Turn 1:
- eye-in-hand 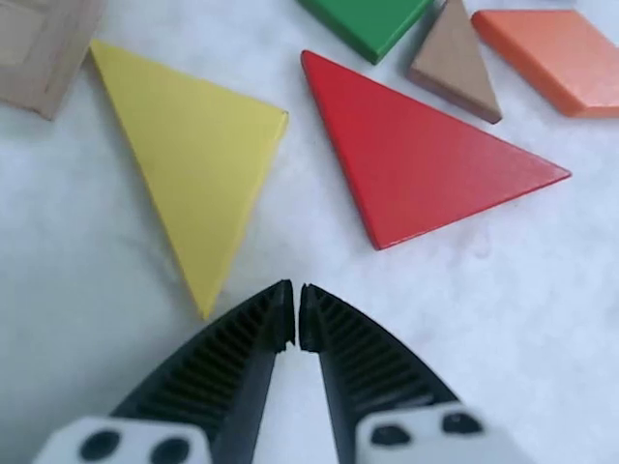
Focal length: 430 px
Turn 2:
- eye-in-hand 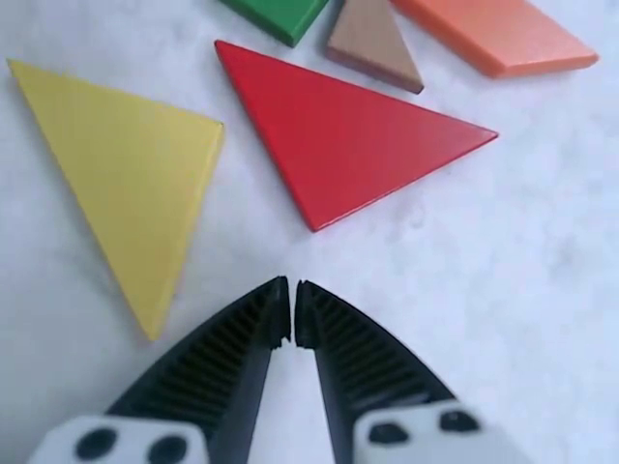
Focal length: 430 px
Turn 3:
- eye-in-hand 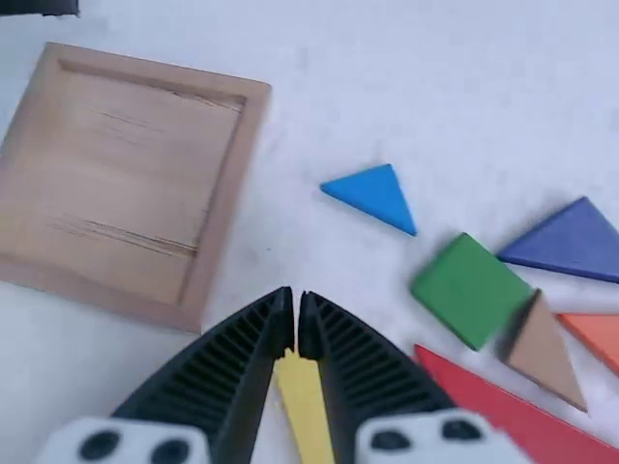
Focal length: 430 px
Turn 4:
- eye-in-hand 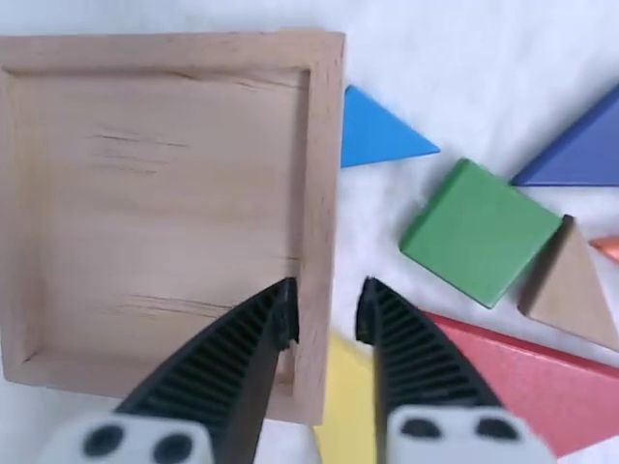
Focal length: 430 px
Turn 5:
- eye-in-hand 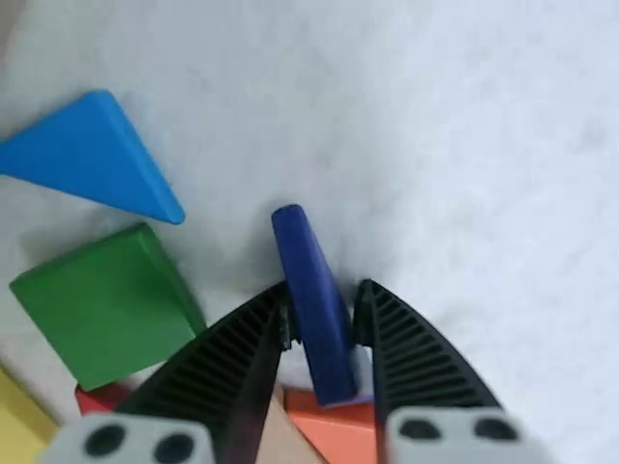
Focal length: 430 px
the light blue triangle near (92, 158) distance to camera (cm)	9.8
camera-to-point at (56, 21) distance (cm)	9.6
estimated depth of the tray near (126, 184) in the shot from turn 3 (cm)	20.8
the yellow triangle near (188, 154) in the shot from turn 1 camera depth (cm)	13.1
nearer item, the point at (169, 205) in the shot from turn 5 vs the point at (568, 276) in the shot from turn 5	point at (169, 205) in the shot from turn 5
